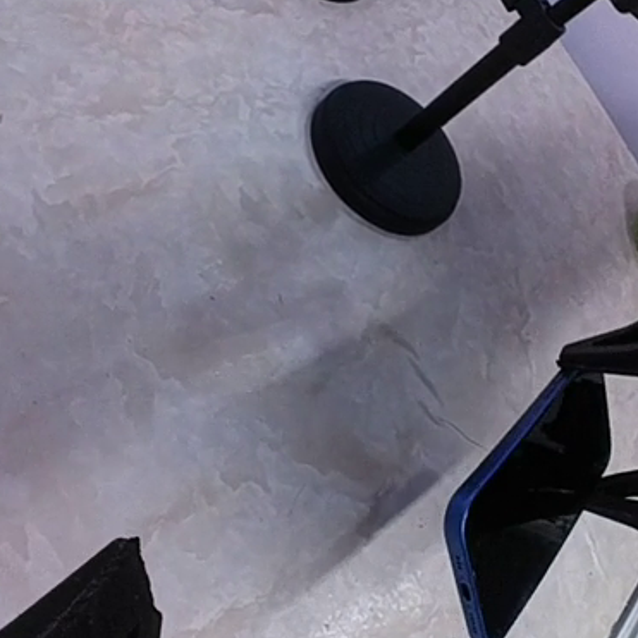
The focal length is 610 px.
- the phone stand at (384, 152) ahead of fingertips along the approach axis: 0.31 m
